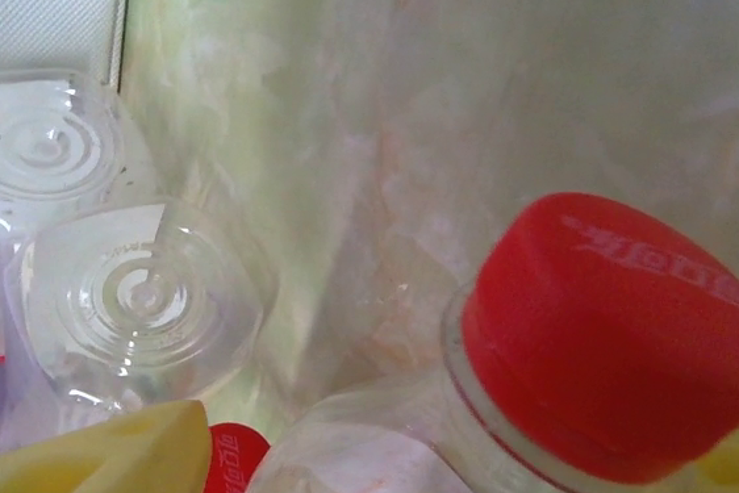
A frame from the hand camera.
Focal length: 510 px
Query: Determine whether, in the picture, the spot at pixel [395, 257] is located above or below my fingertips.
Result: Above
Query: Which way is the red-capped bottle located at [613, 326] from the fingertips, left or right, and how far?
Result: Right by 1.9 cm
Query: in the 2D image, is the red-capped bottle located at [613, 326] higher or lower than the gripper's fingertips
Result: Higher
